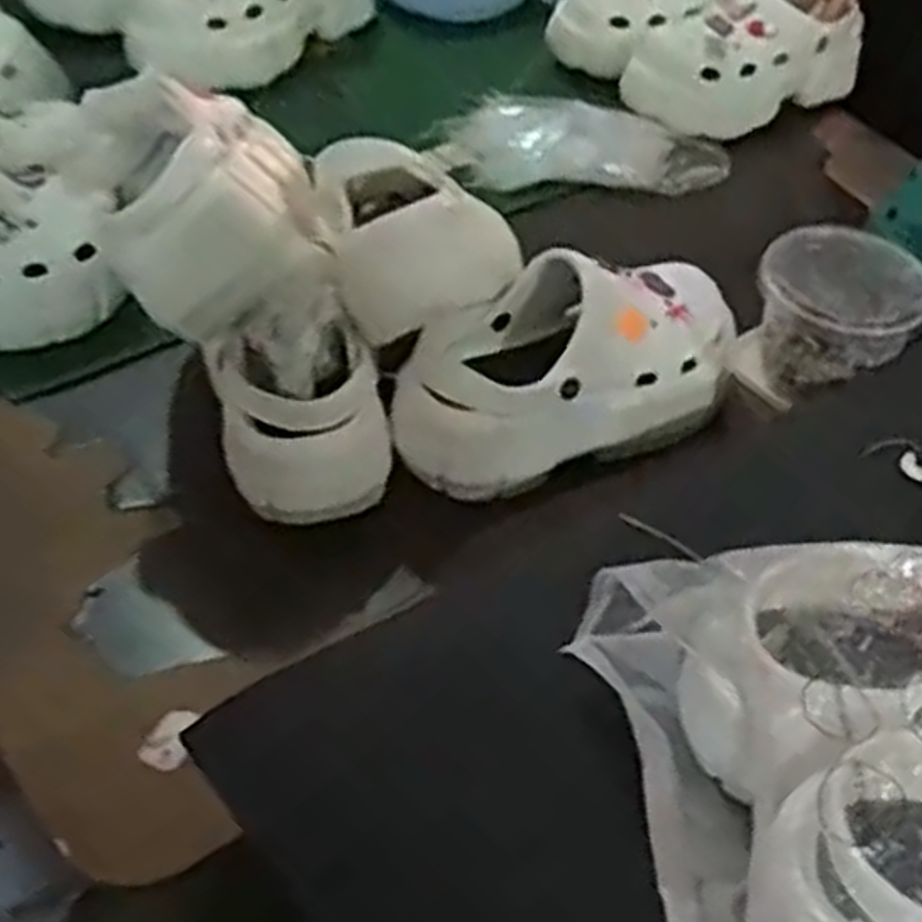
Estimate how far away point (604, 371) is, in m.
0.771
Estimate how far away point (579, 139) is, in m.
1.096
